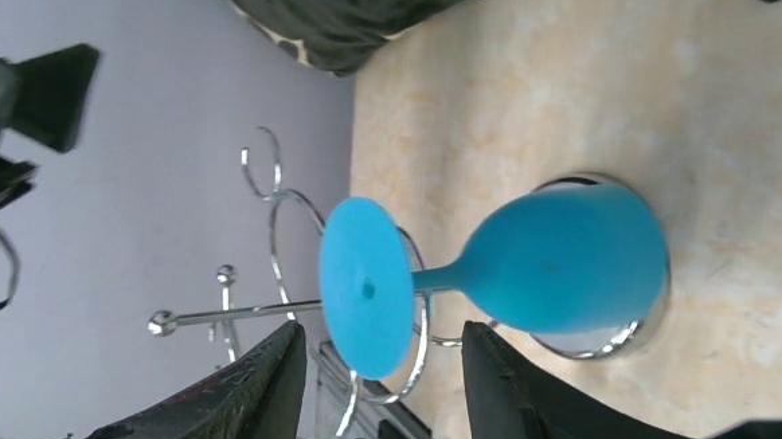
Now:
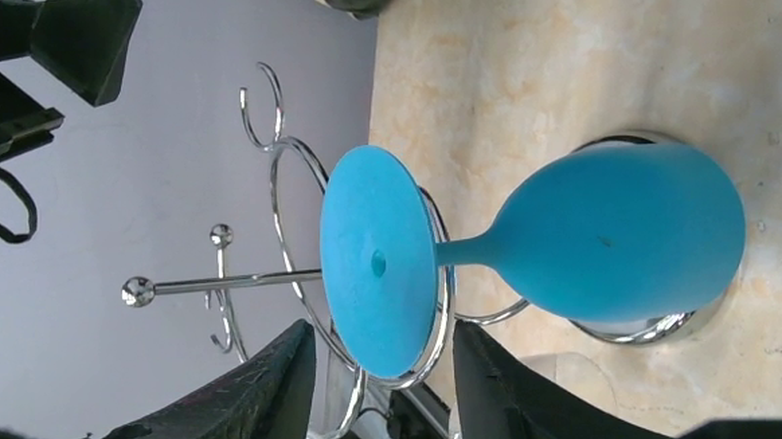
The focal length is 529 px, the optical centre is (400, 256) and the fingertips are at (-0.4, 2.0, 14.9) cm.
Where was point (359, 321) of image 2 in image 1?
[353, 337]
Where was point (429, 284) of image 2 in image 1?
[408, 300]
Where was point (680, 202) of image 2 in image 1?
[609, 232]
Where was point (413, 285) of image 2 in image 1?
[396, 305]
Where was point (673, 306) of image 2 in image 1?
[613, 318]
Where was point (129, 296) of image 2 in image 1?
[156, 326]
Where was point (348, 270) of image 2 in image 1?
[344, 295]
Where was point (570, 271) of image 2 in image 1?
[524, 291]
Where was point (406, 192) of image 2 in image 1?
[388, 230]
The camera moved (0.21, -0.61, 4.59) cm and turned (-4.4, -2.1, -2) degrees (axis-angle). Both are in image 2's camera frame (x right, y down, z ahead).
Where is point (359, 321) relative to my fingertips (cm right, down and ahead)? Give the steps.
In image 1: (353, 337)
Lens distortion: small
Corrected for the turn = (353, 337) rotated by (4.4, 2.1, 2) degrees = (371, 294)
Disparity in y = 294 - 321 = -27 px
Pixels from centre = 294 - 256 = 38 px
Depth = (focal length * move down - pixels from centre * move ahead) / disparity = (529 * (-0.61) - 38 * 4.59) / (-27) = (-322.69 - 174.42) / (-27) = -497.11 / (-27) = 18.4 cm
Right of the camera = (x - centre x) * depth / focal length = (359 - 400) * 18.4 / 529 = -1.4 cm
Down from the camera = (y - centre y) * depth / focal length = (321 - 256) * 18.4 / 529 = 2.3 cm
From the fingertips = (right, down, depth) - fingertips = (-1.4, 2.3, 18.4) - (-0.4, 2.0, 14.9) = (-1.0, 0.3, 3.5) cm
Between the fingers? no
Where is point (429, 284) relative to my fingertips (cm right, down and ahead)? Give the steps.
In image 1: (408, 300)
Lens distortion: small
Corrected for the turn = (408, 300) rotated by (4.4, 2.1, 2) degrees = (427, 260)
Disparity in y = 260 - 284 = -24 px
Pixels from centre = 260 - 256 = 4 px
Depth = (focal length * move down - pixels from centre * move ahead) / disparity = (529 * (-0.61) - 4 * 4.59) / (-24) = (-322.69 - 18.36) / (-24) = -341.05 / (-24) = 14.2 cm
Right of the camera = (x - centre x) * depth / focal length = (429 - 400) * 14.2 / 529 = 0.8 cm
Down from the camera = (y - centre y) * depth / focal length = (284 - 256) * 14.2 / 529 = 0.8 cm
From the fingertips = (right, down, depth) - fingertips = (0.8, 0.8, 14.2) - (-0.4, 2.0, 14.9) = (1.2, -1.2, -0.7) cm
Between the fingers? maybe
